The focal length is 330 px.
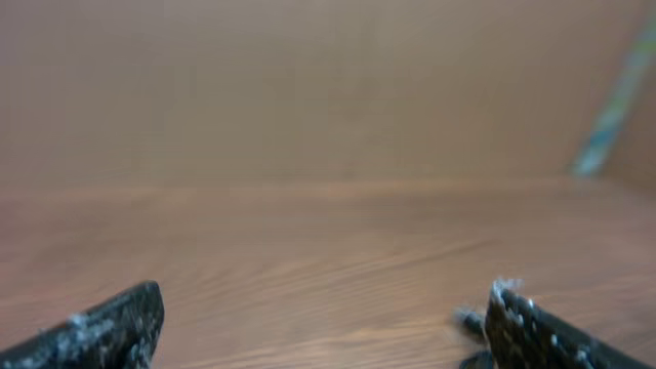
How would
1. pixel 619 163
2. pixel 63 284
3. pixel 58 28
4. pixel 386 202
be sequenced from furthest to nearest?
pixel 619 163 → pixel 386 202 → pixel 58 28 → pixel 63 284

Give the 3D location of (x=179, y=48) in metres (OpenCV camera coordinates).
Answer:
(-0.230, -0.211, 0.510)

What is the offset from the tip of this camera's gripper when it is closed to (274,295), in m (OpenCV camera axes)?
(-0.060, 0.088, 0.271)

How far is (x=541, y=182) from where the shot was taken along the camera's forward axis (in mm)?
827

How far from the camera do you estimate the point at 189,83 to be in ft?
1.751

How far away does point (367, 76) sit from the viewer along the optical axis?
628mm

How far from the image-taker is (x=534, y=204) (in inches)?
27.38

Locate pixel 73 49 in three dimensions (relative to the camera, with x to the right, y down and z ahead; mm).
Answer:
(-363, -193, 468)

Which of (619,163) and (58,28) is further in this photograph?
(619,163)

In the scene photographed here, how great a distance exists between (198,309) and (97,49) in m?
0.405

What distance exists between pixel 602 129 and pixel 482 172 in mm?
403

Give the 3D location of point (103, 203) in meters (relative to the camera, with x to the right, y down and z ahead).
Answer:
(-0.340, 0.027, 0.496)

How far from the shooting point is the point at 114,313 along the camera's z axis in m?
0.074

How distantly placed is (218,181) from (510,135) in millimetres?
687

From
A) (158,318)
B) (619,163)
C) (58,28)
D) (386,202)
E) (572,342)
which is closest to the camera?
(572,342)

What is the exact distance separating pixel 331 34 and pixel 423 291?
441 mm

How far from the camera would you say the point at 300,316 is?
34.5 cm

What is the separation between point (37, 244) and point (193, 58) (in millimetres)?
328

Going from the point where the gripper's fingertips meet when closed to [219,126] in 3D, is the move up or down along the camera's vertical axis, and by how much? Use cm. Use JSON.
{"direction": "up", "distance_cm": 13.6}

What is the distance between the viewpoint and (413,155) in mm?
737

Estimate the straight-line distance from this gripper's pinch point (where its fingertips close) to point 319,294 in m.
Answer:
0.296

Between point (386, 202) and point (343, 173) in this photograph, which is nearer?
point (386, 202)

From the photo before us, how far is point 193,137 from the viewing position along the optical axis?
0.571 metres

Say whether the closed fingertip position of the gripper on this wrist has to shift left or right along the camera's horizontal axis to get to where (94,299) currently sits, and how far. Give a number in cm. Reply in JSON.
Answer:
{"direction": "left", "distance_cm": 23.4}

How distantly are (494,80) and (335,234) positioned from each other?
52.0 centimetres

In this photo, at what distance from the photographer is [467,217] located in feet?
1.974

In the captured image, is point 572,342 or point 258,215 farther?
point 258,215
